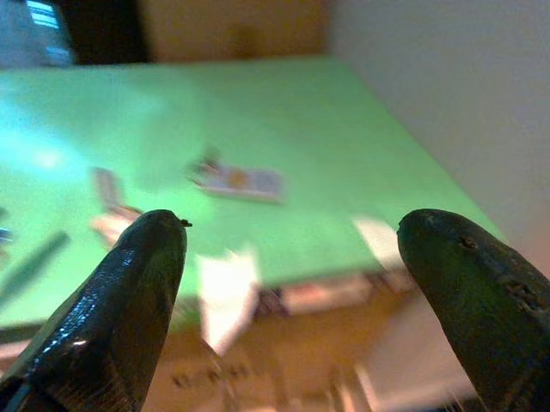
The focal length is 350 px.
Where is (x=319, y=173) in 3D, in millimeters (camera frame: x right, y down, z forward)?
(46, -30, 372)

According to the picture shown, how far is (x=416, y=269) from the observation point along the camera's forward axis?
95 mm

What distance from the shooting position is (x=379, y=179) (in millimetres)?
371

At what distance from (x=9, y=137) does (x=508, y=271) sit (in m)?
0.493

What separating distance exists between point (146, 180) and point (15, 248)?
0.122 m

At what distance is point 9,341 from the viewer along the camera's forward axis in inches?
9.16

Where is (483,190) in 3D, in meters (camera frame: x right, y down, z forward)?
(0.214, -0.012, 0.358)

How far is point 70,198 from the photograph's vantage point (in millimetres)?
326

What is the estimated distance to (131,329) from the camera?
0.063 m

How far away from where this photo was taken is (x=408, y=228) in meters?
0.098

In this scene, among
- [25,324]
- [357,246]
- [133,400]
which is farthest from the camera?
[357,246]

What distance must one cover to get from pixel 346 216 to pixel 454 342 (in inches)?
9.83

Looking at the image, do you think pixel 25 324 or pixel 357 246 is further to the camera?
pixel 357 246

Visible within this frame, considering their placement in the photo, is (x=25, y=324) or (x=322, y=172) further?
(x=322, y=172)

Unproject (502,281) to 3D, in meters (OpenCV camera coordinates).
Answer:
(0.043, 0.015, 0.065)

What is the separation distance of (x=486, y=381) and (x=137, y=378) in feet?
0.226

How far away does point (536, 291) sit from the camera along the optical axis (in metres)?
0.063

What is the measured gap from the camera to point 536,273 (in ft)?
0.221

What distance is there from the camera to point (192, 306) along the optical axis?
0.840ft

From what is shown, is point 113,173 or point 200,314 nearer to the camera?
point 200,314

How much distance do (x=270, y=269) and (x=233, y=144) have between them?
0.178 m

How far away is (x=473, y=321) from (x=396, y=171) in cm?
33.1

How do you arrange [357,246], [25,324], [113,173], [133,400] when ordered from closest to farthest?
1. [133,400]
2. [25,324]
3. [357,246]
4. [113,173]
